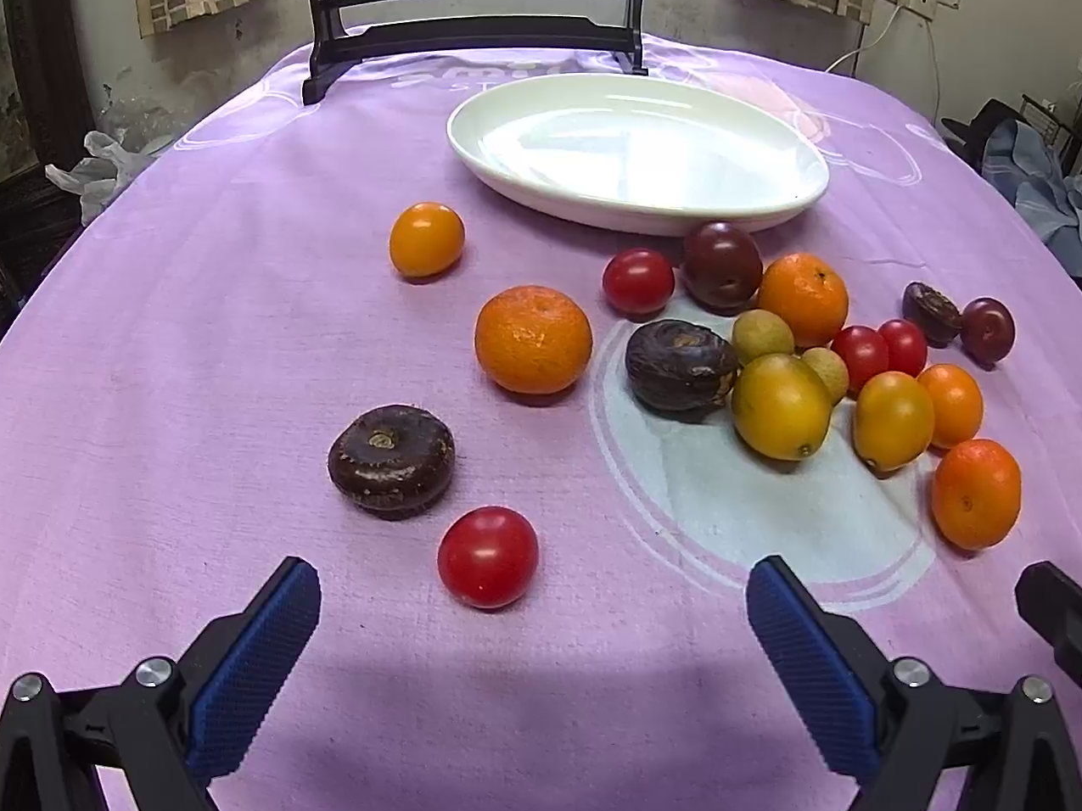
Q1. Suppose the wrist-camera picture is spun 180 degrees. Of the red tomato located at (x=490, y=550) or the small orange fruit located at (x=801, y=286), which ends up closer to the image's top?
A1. the red tomato

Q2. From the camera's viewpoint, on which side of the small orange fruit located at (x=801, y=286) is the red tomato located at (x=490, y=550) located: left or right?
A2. left

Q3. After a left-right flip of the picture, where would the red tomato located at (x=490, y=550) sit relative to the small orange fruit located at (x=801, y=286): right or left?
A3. right

